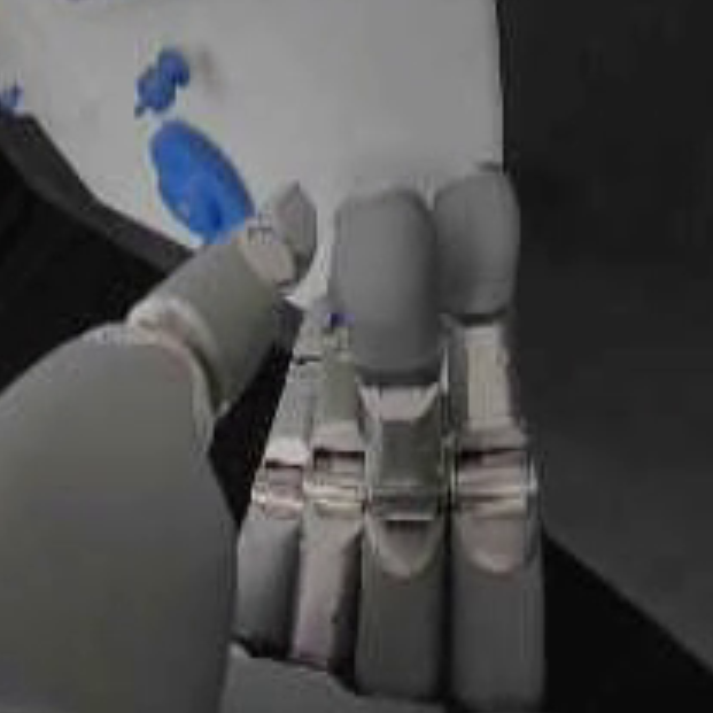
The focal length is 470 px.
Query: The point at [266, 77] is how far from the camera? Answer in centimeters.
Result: 14.6 cm.
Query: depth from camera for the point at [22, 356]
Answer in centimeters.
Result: 74.3 cm.
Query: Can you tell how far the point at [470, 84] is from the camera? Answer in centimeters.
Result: 11.2 cm.
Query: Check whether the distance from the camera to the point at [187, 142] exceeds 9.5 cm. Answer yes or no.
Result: Yes.
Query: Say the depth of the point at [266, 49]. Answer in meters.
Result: 0.135 m.
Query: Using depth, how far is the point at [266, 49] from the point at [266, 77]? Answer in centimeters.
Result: 1.1 cm.
